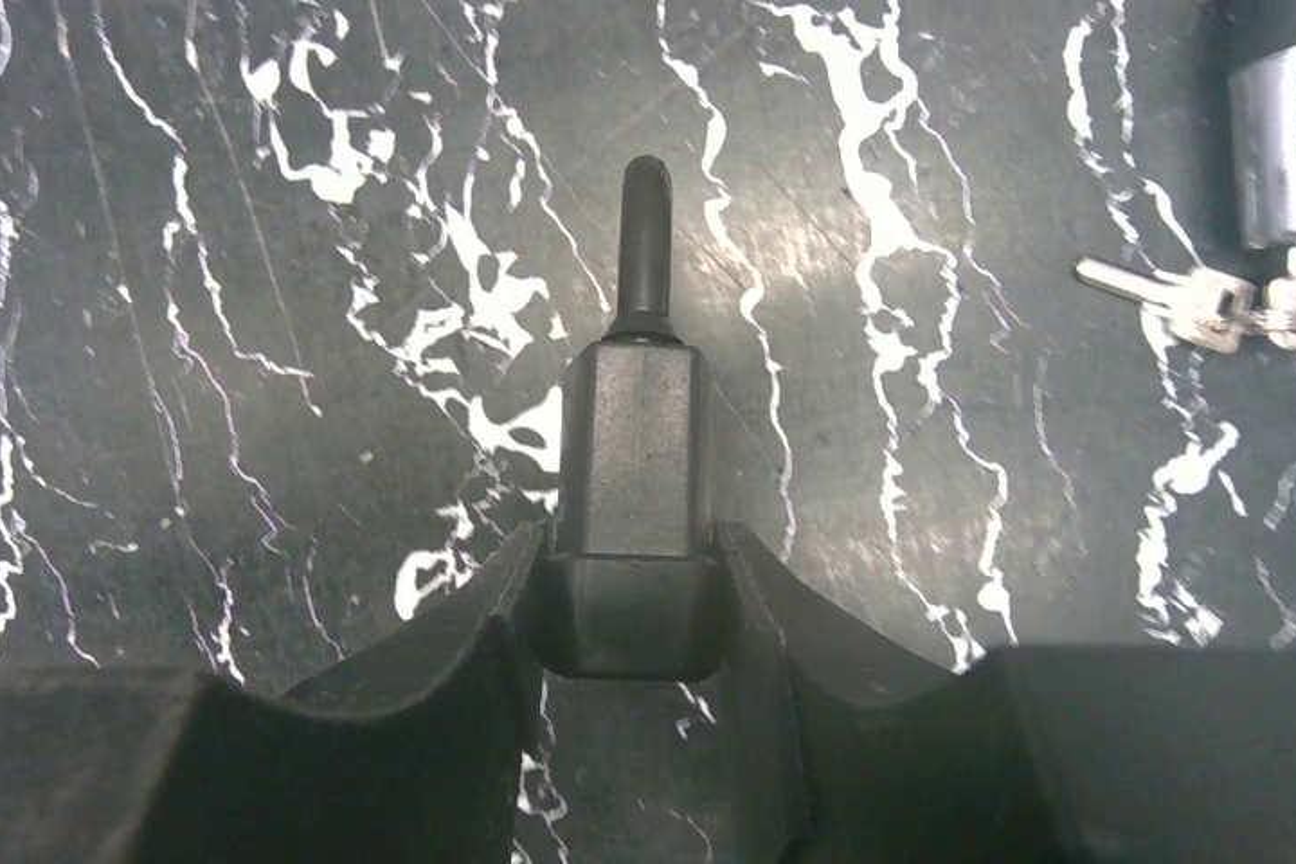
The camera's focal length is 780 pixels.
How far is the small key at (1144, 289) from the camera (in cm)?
18.9
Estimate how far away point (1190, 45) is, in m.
0.183
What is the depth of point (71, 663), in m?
0.215
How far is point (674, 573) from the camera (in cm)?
11.6
